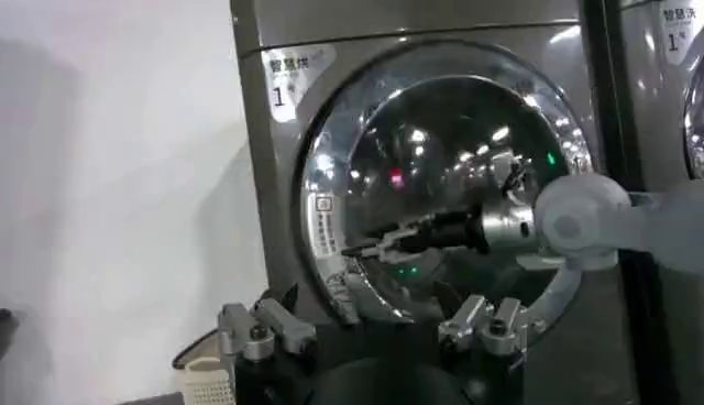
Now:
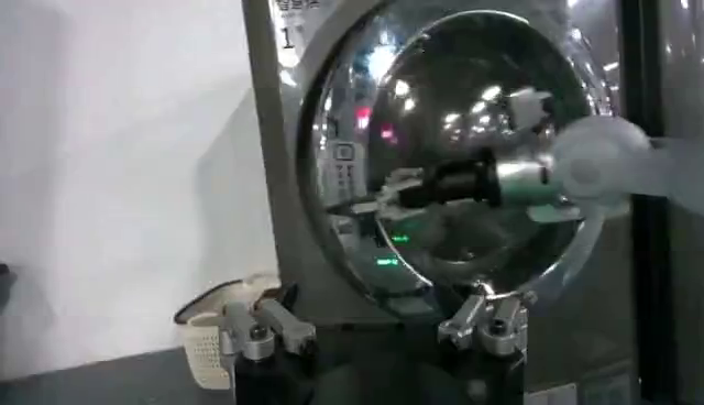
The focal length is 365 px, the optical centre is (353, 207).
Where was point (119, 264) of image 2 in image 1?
[120, 308]
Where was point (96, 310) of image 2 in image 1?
[95, 355]
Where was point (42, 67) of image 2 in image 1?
[54, 119]
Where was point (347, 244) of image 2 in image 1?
[339, 290]
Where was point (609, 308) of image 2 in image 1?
[606, 347]
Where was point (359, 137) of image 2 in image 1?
[348, 186]
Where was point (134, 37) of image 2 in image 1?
[141, 89]
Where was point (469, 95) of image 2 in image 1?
[453, 143]
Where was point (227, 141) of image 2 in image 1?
[228, 184]
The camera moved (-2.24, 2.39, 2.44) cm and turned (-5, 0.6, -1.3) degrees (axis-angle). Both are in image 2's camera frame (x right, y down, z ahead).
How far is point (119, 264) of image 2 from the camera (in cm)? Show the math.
Match in image 1: (120, 308)
Lens distortion: small
With the camera's turn undone = (120, 308) rotated by (5, -0.6, 1.3) degrees = (117, 270)
Disparity in y = 270 - 264 = 6 px, too small to triangulate
Estimated depth: about 127.7 cm
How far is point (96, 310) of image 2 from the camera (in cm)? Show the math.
Match in image 1: (95, 355)
Lens distortion: small
With the camera's turn undone = (95, 355) rotated by (5, -0.6, 1.3) degrees = (94, 314)
Disparity in y = 314 - 310 = 4 px, too small to triangulate
Estimated depth: about 127.1 cm
